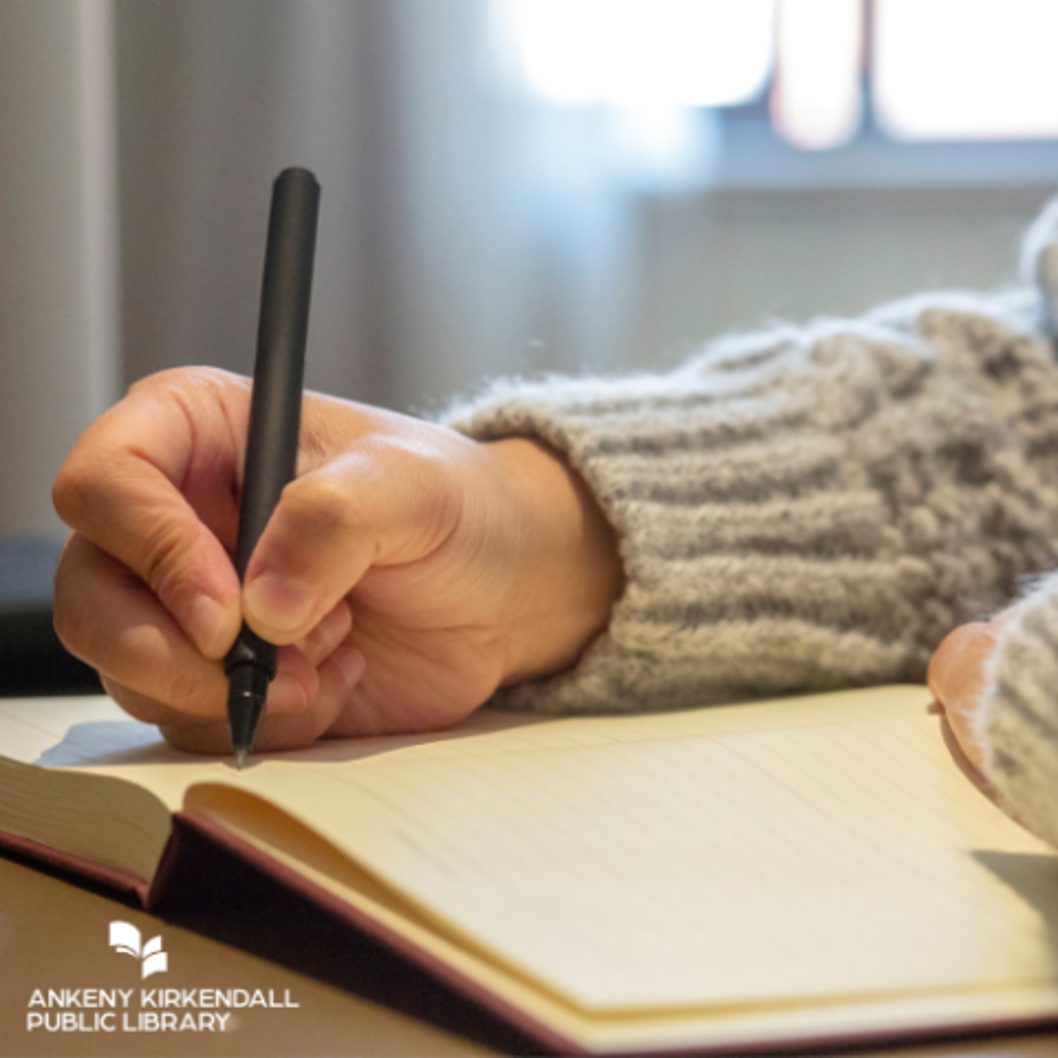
Between the black pen and point [201, 801], the one lying at greater depth is the black pen.
Seen from the camera, point [525, 576] lies at a depth of 40.6 centimeters.
The segment joining the black pen at [274, 422] and point [201, 801] has a length of 10.3 centimeters.
The depth of point [384, 884] is 26.9 centimeters.
Point [281, 810] appears at a camera distance of 28.4 centimeters.
The distance separating point [525, 576] and point [384, 884] is roughly 14.6 centimeters.
